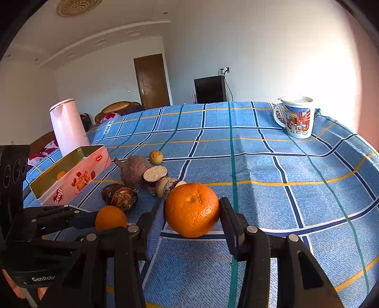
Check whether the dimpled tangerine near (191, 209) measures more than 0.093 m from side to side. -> No.
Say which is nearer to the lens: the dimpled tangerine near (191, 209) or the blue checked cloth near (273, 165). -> The dimpled tangerine.
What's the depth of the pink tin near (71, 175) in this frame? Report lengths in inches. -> 7.8 in.
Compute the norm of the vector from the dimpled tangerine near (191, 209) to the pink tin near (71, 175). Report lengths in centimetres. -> 24.1 cm.
